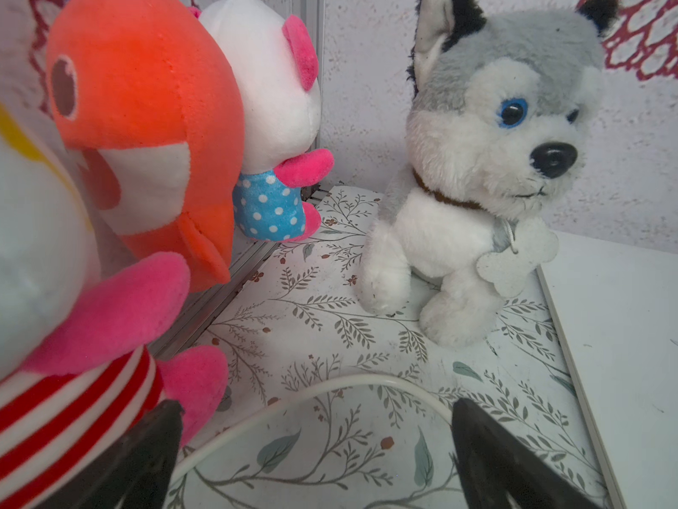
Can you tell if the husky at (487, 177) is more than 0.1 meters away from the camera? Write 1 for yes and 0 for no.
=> 1
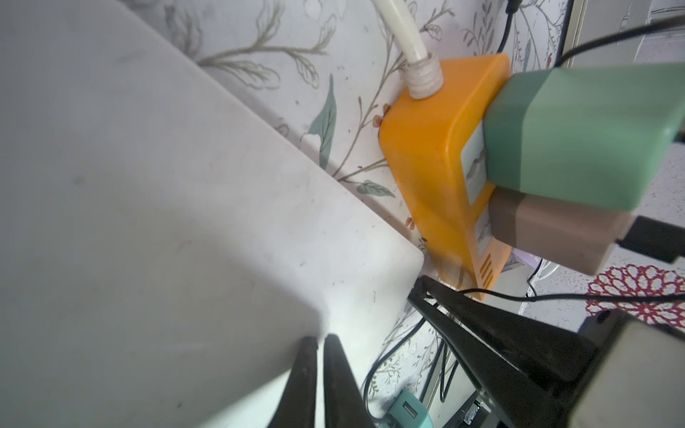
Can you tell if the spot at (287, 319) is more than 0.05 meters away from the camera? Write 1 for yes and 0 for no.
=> 1
